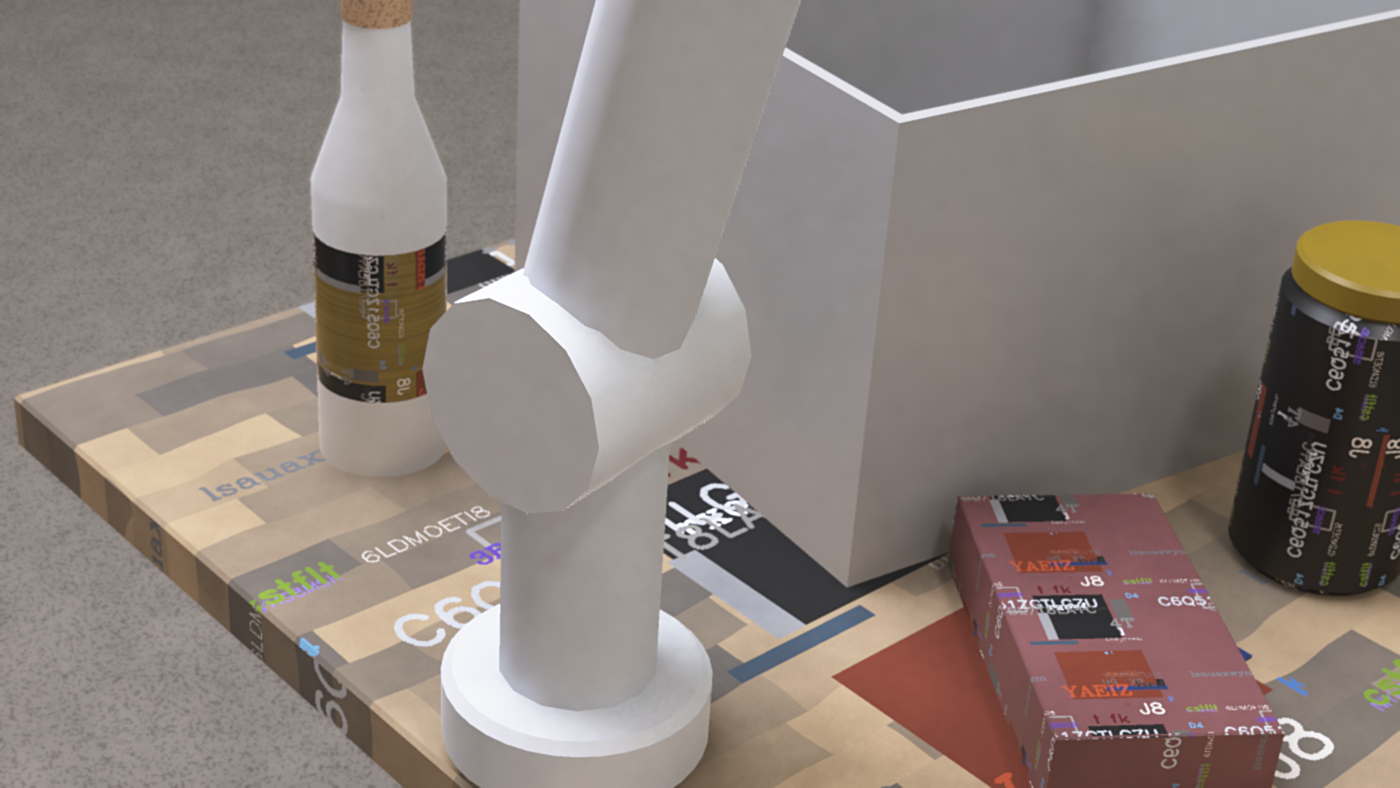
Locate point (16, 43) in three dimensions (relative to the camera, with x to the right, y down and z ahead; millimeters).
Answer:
(-1058, -543, 3362)

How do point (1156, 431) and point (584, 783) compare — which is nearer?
point (584, 783)

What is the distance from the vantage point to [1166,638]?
0.870 metres

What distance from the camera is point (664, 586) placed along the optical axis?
3.105 feet

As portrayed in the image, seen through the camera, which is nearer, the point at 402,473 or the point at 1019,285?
the point at 1019,285

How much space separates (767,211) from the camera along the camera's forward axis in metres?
0.937

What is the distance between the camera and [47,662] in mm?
2034

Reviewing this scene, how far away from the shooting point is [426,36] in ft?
11.452

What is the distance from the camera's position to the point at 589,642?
2.615 ft

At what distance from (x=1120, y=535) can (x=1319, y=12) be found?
0.381 meters

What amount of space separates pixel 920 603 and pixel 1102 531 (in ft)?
0.277

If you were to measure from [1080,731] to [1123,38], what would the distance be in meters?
0.594

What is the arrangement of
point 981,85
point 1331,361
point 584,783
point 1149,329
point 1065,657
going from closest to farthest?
1. point 584,783
2. point 1065,657
3. point 1331,361
4. point 1149,329
5. point 981,85

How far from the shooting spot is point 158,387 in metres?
1.068

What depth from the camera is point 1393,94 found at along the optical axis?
1013 mm

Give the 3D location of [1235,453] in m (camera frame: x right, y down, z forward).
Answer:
(0.265, 0.029, 1.074)

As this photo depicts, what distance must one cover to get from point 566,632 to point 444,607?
142mm
